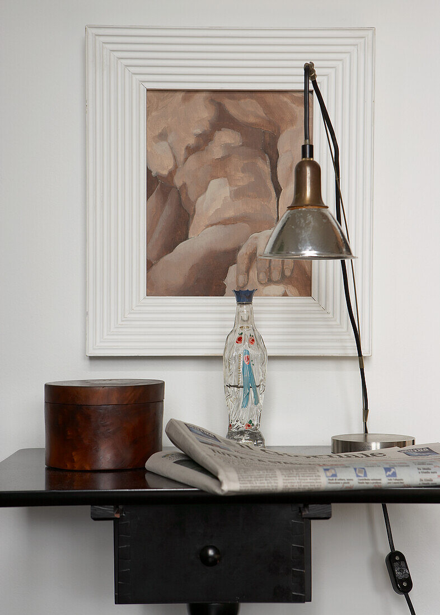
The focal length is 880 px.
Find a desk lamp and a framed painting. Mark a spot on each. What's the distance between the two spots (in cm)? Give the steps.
Desk lamp: pixel (326, 244), depth: about 140.0 cm
Framed painting: pixel (219, 186), depth: about 171.6 cm
Difference in the image plane: about 21.7 cm
Depth difference = 171.6 - 140.0 = 31.6 cm
Distance = sqrt(difference in the image plane^2 + depth difference^2) = sqrt(21.7^2 + 31.6^2) = 38.3 cm
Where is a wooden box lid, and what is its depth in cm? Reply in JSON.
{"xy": [104, 392], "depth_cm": 143.8}
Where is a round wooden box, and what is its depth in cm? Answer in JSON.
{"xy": [102, 424], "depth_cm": 143.7}
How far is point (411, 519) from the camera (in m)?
1.743
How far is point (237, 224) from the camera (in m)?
1.714
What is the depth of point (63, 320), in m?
1.724
